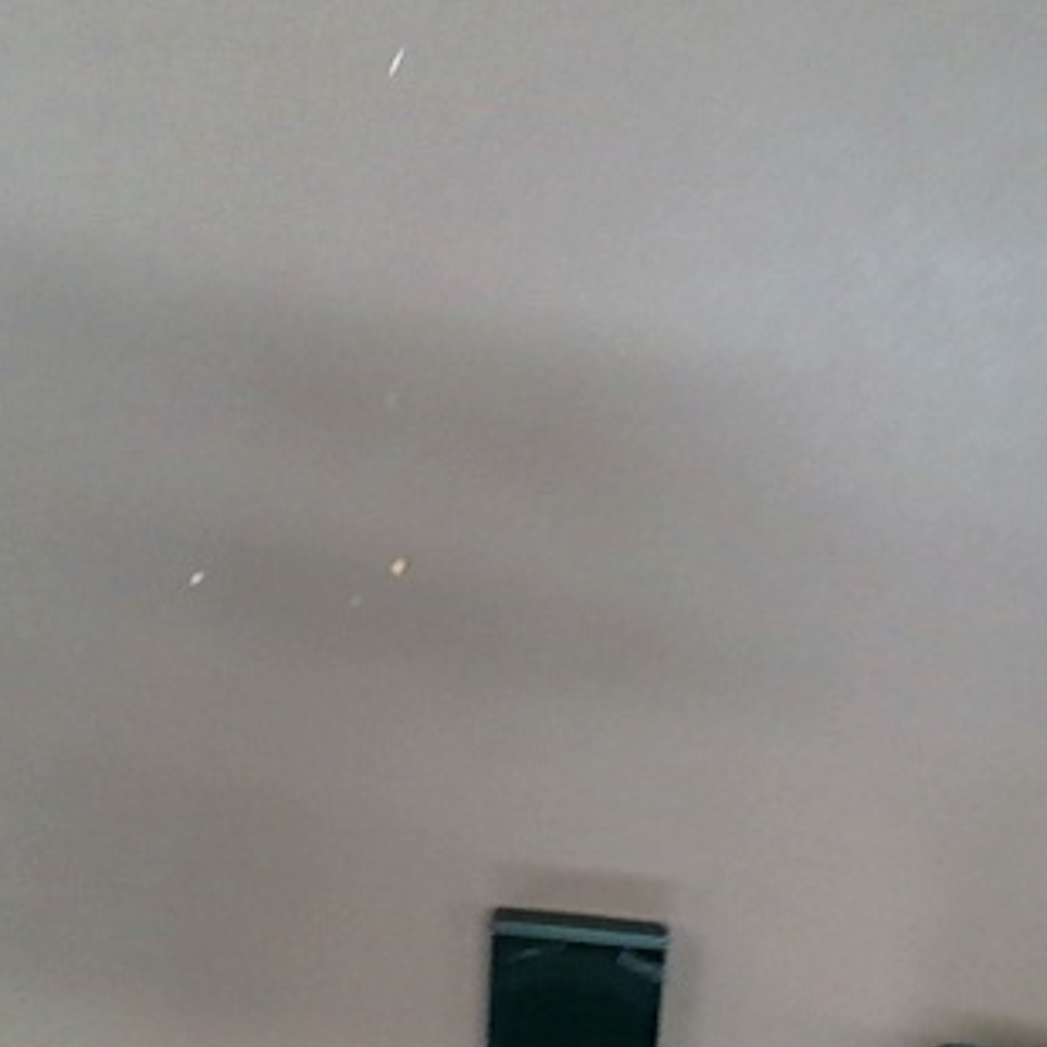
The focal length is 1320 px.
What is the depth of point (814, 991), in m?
0.532
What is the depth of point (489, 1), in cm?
45.0
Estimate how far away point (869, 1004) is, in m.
0.532
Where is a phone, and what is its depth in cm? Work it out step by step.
Pixel: (574, 1014)
Opposite edges: (488, 1005), (660, 1022)
Span in pixels = √((660 - 488)² + (1022 - 1005)²) = 173 px
Actual span ≈ 7.1 cm
Depth = focal length × actual span / span in pixels = 1320 × 7.1 / 173 = 54.2 cm
